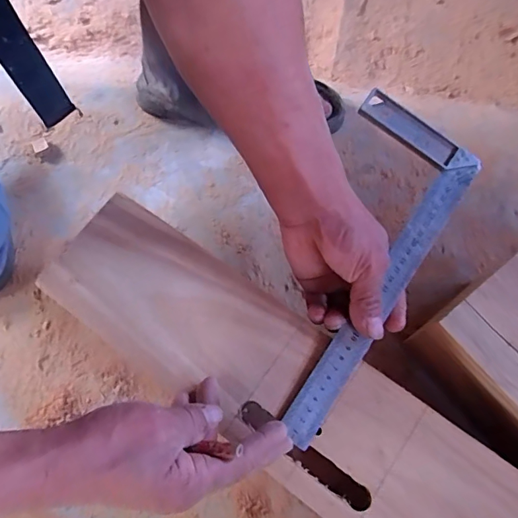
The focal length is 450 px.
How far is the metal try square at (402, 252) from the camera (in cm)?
38.7
